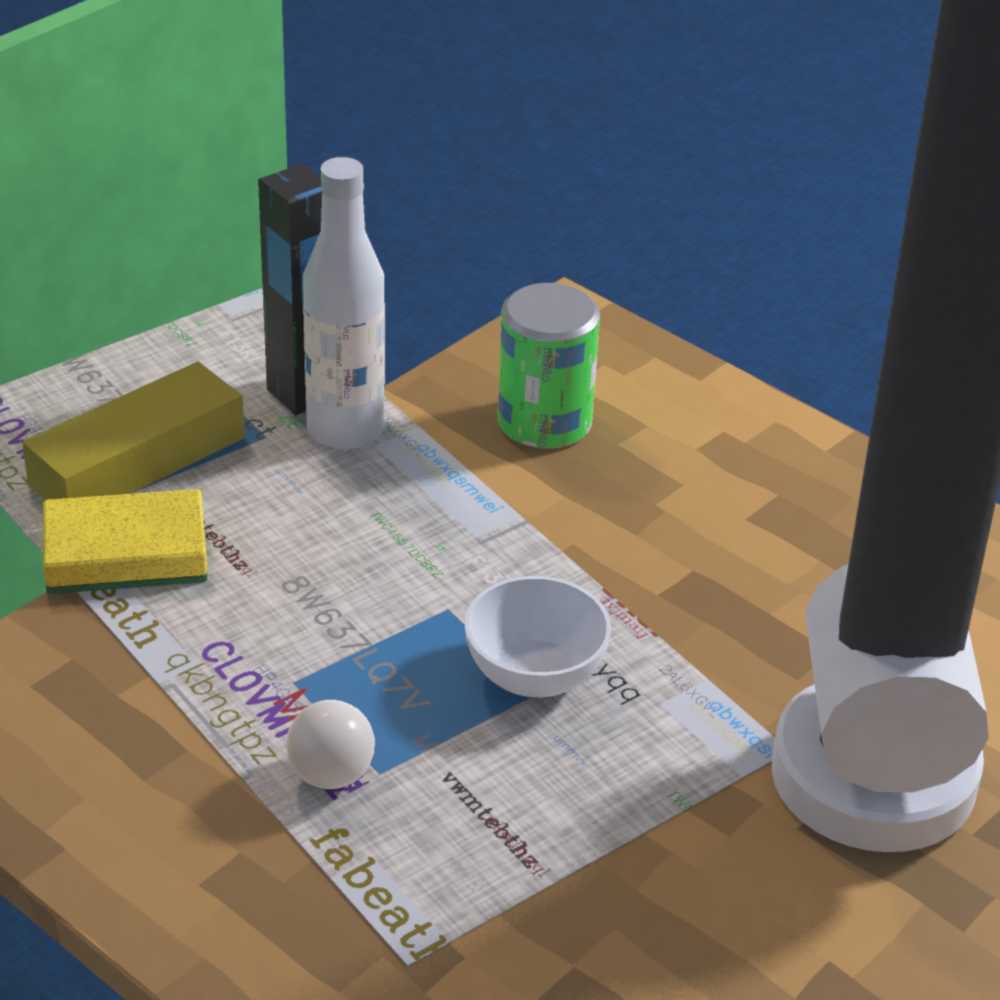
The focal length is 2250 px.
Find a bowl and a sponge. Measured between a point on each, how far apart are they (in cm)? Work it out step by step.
Bowl: at (537, 634), depth ≈ 156.2 cm
Sponge: at (123, 541), depth ≈ 159.1 cm
Offset across the image ≈ 29.9 cm
Depth offset = 159.1 - 156.2 = 2.9 cm
Total distance = √(offset across the image² + depth offset²) = √(29.9² + 2.9²) = 30.0 cm
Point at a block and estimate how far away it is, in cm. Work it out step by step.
Pixel: (136, 437)
Edges: (31, 487), (238, 393)
Apparent size = √((238 - 31)² + (487 - 393)²) = 227 px
Actual size ≈ 17.0 cm
Distance from the camera = focal length · actual size / apparent size = 2250 · 17.0 / 227 = 168.5 cm
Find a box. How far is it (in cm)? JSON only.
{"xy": [284, 275], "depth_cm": 168.1}
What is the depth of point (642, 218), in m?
3.129
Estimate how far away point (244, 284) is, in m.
2.169
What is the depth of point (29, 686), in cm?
151.8
